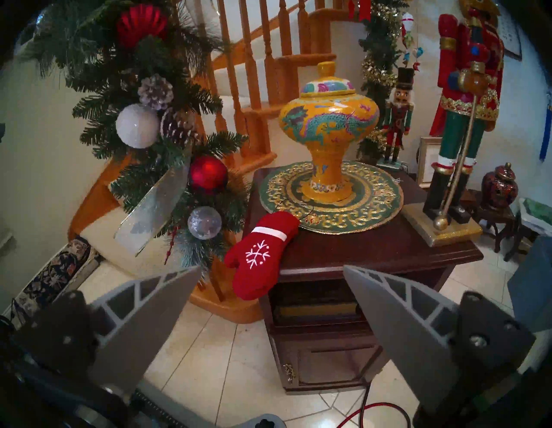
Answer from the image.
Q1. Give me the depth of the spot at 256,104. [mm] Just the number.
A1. 873

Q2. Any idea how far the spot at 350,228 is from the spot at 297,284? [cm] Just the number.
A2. 14.2

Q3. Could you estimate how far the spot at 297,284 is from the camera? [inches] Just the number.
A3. 14.3

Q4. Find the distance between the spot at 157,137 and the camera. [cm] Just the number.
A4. 31.8

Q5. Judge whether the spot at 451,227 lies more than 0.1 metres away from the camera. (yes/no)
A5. yes

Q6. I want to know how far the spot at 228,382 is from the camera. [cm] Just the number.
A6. 69.5

